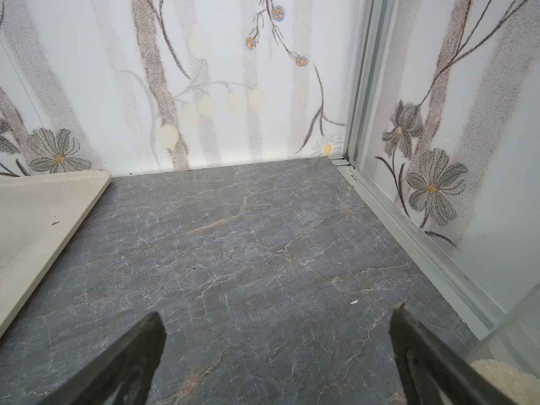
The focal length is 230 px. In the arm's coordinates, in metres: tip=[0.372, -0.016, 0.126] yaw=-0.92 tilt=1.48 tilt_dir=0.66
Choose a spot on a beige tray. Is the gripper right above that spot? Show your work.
Beige tray: pixel (11, 221)
Going straight down, the gripper lands: below the picture
Gap right in the picture ~ -0.371 m
Gap up in the picture ~ 0.202 m
Picture right, in the arm's axes = (cos(yaw), sin(yaw)) = (cos(-0.92), sin(-0.92)) = (0.606, -0.796)
Picture up, in the arm's axes = (-sin(yaw), cos(yaw)) = (0.796, 0.606)
Move = gap right * picture right + gap up * picture up = -0.371 * (0.606, -0.796) + 0.202 * (0.796, 0.606) = (-0.064, 0.418) m
New position = tip + move = (0.372, -0.016) + (-0.064, 0.418) = (0.308, 0.402) m
Distance to move = sqrt((-0.064)**2 + 0.418**2) = 0.423 m
Lined up (within 0.02 m)? 0.423 >= 0.02, so no
